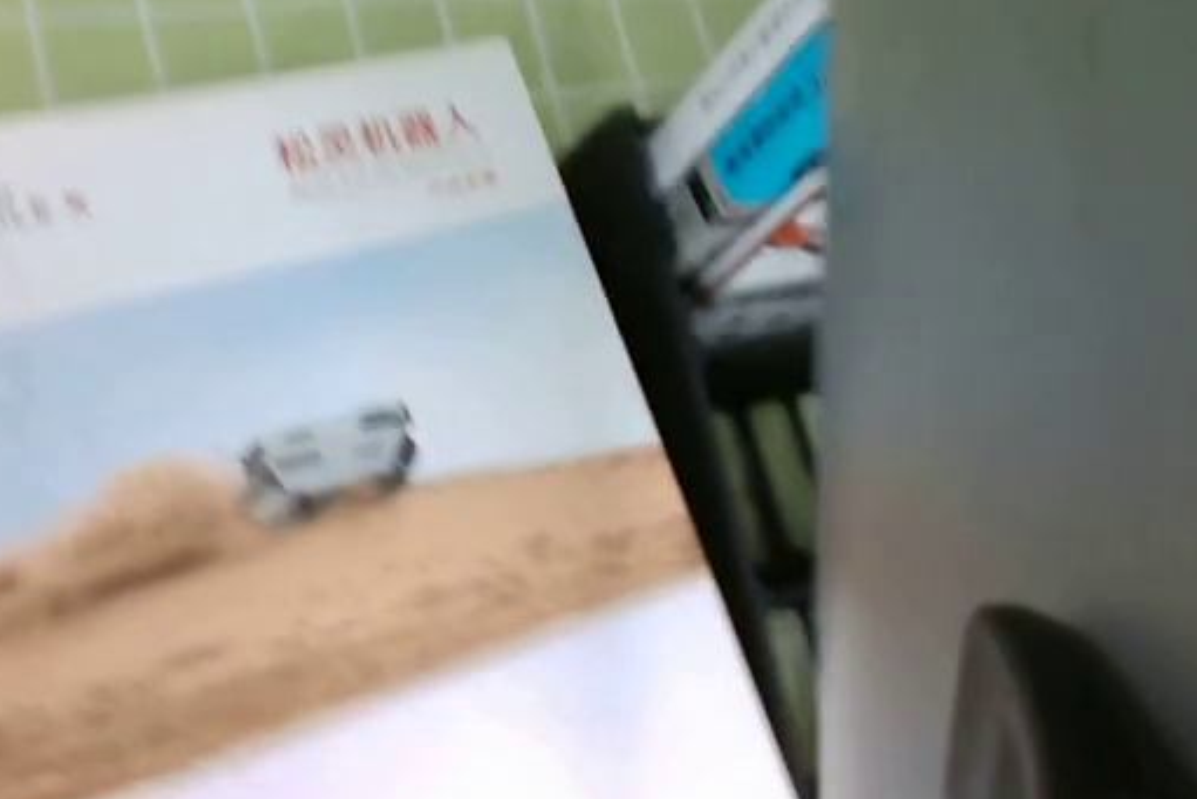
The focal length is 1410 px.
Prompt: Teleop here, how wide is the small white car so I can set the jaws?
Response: 2.1 cm

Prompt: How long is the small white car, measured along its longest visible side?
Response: 5.0 cm

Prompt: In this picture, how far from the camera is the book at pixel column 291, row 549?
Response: 39.0 cm

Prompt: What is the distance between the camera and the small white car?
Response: 39.7 cm

